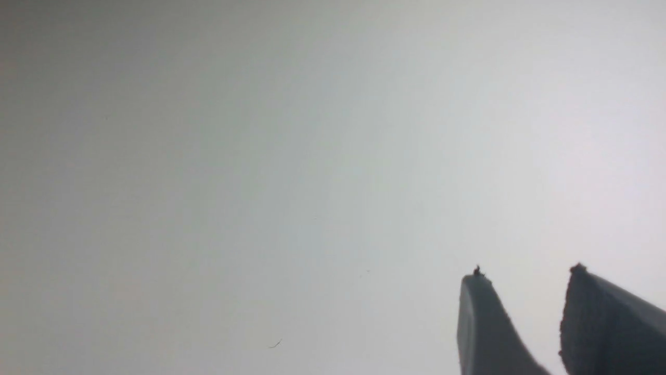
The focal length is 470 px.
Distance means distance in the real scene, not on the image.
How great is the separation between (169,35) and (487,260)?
1.470ft

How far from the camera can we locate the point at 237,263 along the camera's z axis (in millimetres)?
466

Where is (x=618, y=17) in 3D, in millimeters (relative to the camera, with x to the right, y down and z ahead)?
(332, -215, 570)

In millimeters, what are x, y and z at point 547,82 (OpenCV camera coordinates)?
(232, -129, 538)

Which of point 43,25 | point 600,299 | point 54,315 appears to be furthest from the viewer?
point 43,25

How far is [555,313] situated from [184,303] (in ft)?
1.149

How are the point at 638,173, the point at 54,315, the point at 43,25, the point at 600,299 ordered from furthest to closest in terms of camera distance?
the point at 43,25 > the point at 638,173 > the point at 54,315 > the point at 600,299

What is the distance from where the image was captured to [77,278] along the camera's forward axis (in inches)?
18.23

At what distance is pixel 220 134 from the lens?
520 mm

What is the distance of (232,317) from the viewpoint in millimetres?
448

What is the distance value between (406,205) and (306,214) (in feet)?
0.338

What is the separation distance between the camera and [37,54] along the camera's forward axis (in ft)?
1.853

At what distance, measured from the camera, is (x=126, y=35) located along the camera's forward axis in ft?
1.881

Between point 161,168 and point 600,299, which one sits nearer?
point 600,299

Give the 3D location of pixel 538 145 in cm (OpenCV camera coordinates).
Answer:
(21.0, -5.5, 51.0)

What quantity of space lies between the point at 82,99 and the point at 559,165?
1.741ft

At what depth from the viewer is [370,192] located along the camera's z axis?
1.616 feet

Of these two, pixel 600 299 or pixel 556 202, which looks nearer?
pixel 600 299

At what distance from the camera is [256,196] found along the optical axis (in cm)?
49.2

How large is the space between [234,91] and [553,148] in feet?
1.174

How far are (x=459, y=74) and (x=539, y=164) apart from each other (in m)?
0.137

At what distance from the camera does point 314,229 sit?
47.8cm
